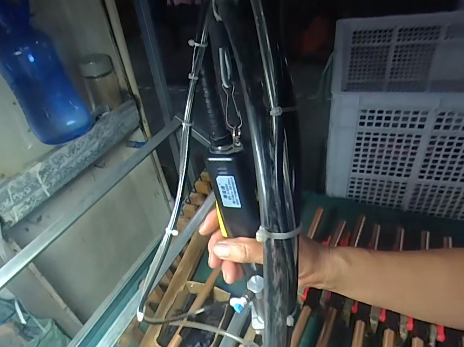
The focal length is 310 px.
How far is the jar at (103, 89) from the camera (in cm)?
73.9
